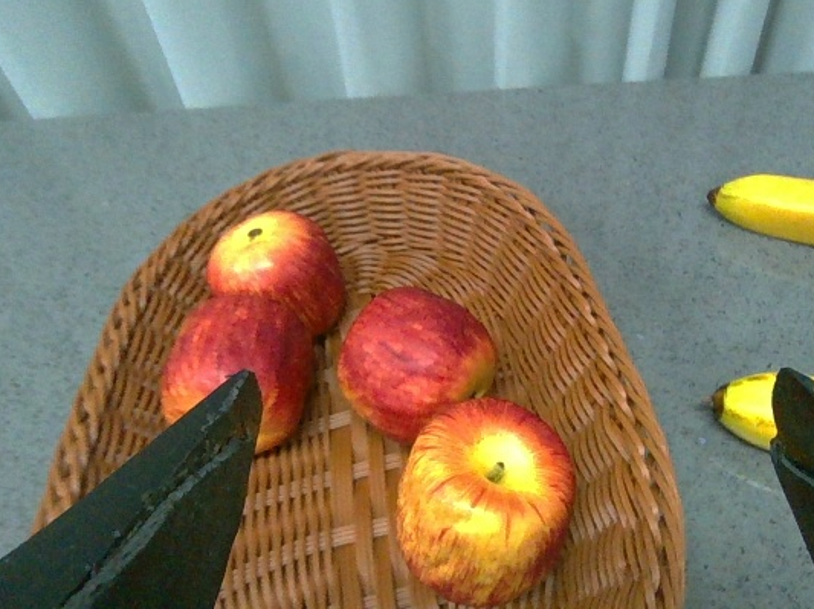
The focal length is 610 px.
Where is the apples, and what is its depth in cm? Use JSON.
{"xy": [484, 495], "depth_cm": 21.3}
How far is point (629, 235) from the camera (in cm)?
41.6
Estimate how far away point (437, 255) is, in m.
0.39
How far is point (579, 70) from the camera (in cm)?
59.3
